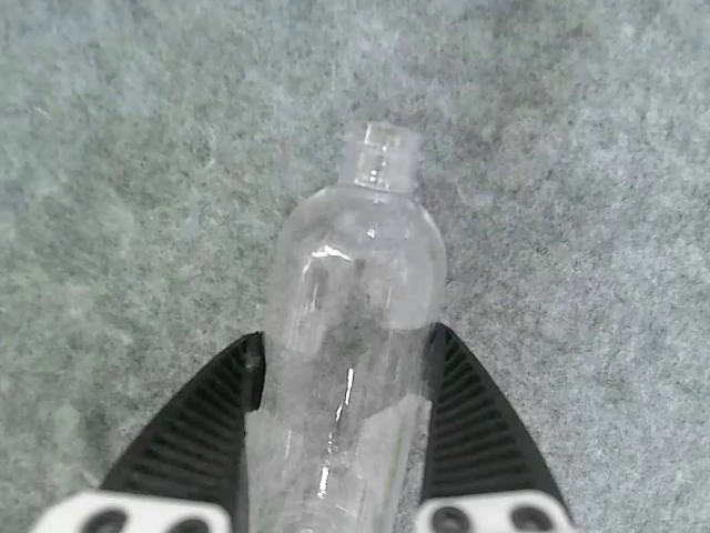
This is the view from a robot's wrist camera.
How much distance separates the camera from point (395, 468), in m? Approximately 0.148 m.
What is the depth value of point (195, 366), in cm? Approximately 13.9 cm.
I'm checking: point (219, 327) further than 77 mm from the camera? Yep.
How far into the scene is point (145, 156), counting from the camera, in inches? Approximately 5.0 in.
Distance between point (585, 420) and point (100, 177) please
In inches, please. Approximately 6.7 in.
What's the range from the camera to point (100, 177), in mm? Approximately 125 mm.
